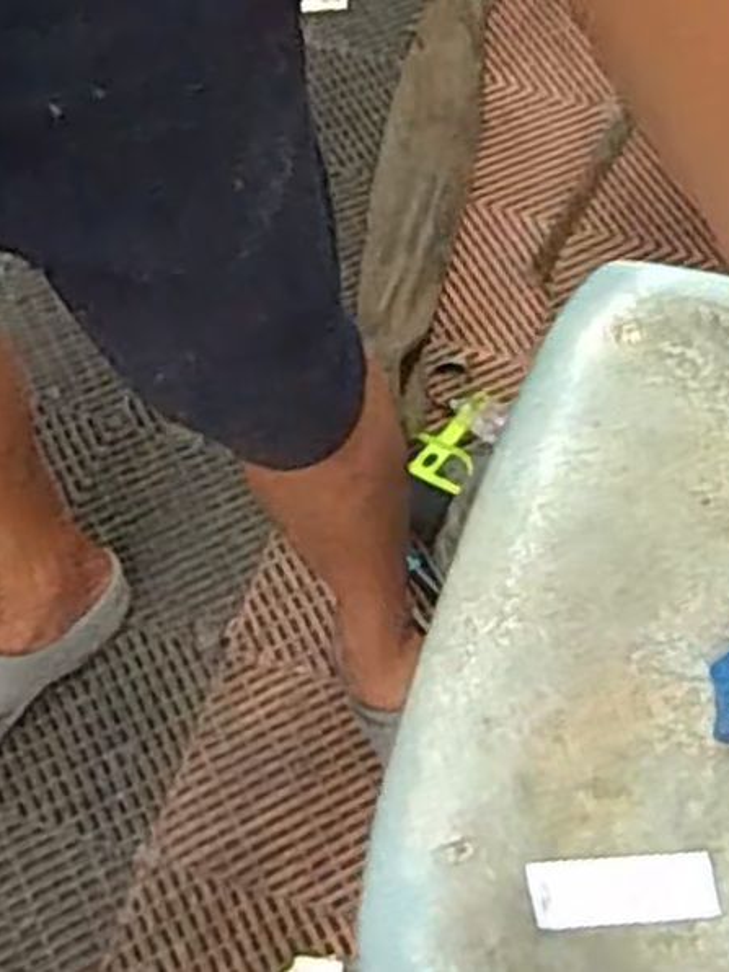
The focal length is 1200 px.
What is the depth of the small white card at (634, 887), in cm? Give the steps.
Opposite edges: (529, 897), (716, 884)
True size ≈ 8.9 cm
Size in pixels = √((716 - 529)² + (897 - 884)²) = 187 px
Depth = focal length · true size / size in pixels = 1200 · 8.9 / 187 = 57.1 cm
